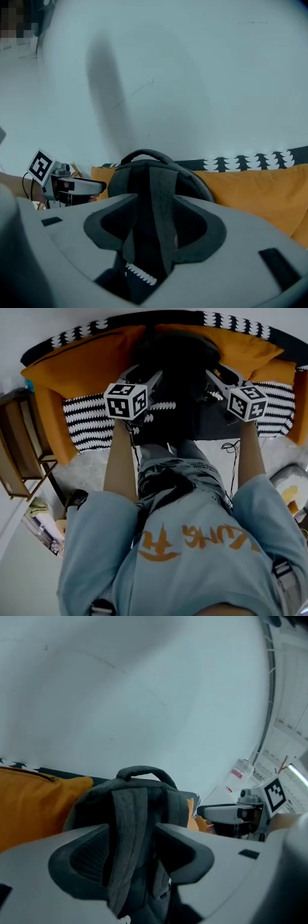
Looking at this photo, would you say the surface at (x=113, y=755) is nearer to the camera than the surface at (x=54, y=720)? True or false?
False.

What is the distance between the camera and the surface at (x=106, y=761)? A rough figure will do.
Seen from the camera, the surface at (x=106, y=761) lies at a depth of 43 centimetres.

Does the surface at (x=182, y=750) appear closer to the camera than the surface at (x=182, y=716) in this picture? True or false?
False.

Give me the range from the camera to the surface at (x=194, y=727). A rough figure will do.
From the viewpoint of this photo, the surface at (x=194, y=727) is 63 centimetres away.

